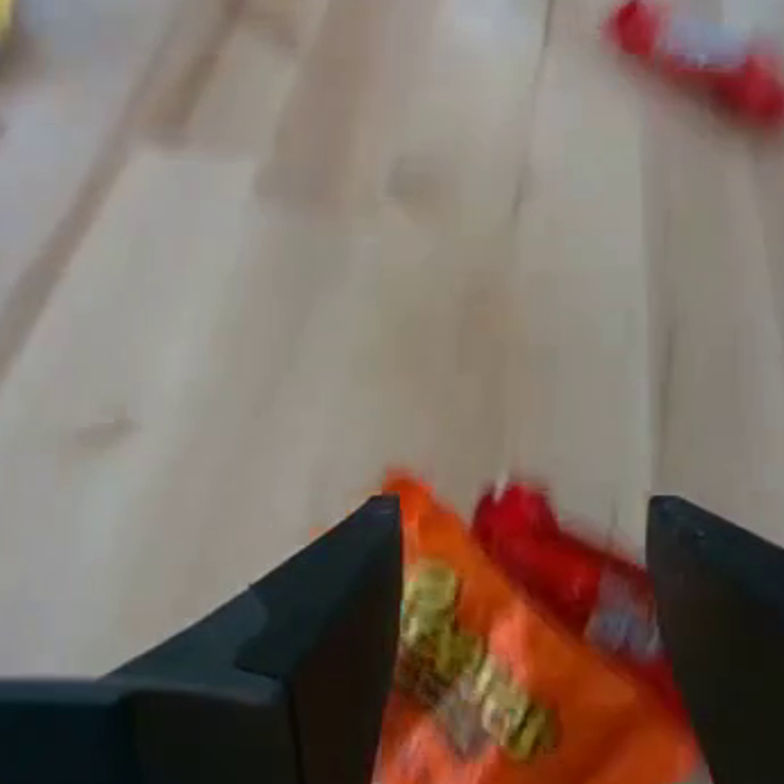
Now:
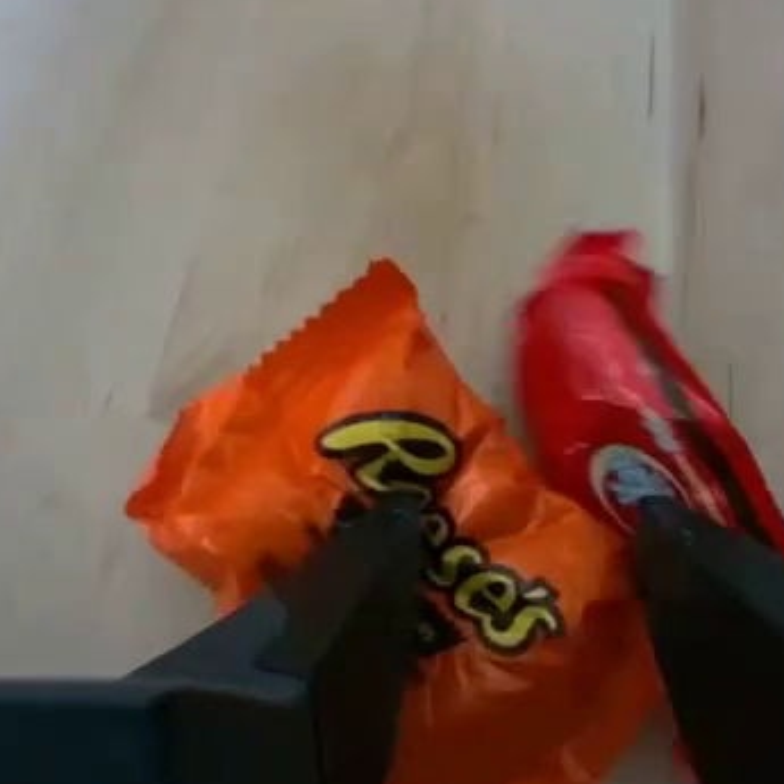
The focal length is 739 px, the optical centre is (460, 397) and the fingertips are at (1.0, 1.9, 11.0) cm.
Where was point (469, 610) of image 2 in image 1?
[489, 729]
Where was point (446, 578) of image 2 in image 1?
[476, 697]
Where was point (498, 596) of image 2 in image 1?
[510, 718]
